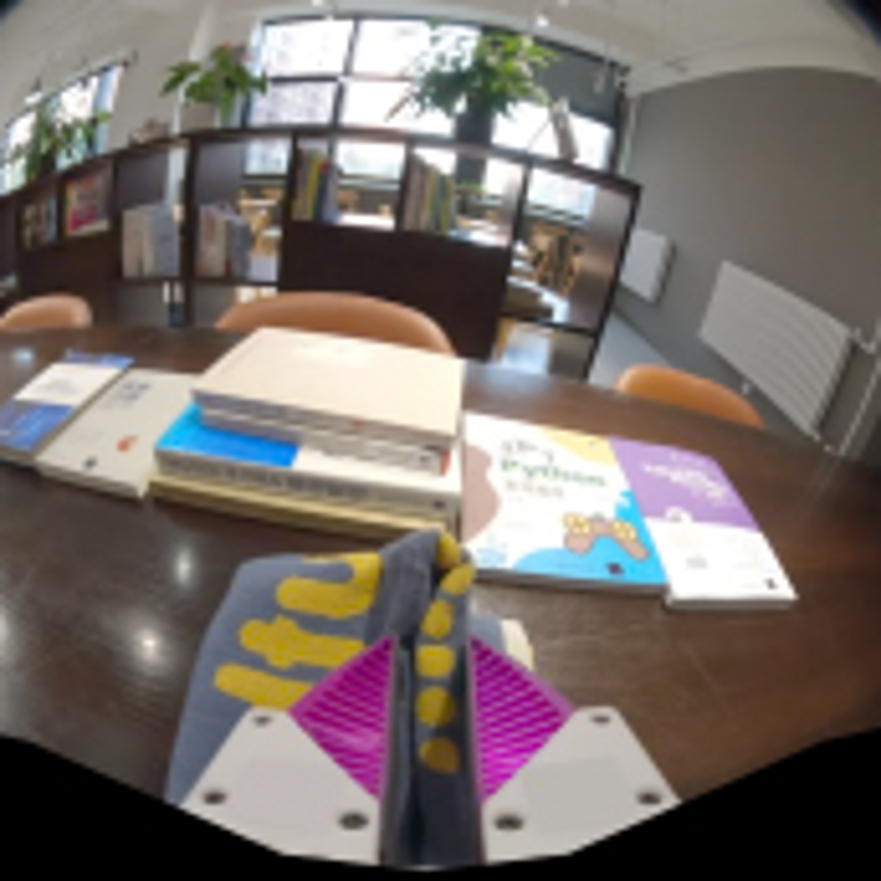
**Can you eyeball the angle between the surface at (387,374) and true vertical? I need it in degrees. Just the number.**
88

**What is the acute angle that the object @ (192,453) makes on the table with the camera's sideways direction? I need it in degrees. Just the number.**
4

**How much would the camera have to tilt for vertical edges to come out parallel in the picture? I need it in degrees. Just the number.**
32

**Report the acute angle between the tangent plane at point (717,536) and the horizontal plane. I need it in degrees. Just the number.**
1

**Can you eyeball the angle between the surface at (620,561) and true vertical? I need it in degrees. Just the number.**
89

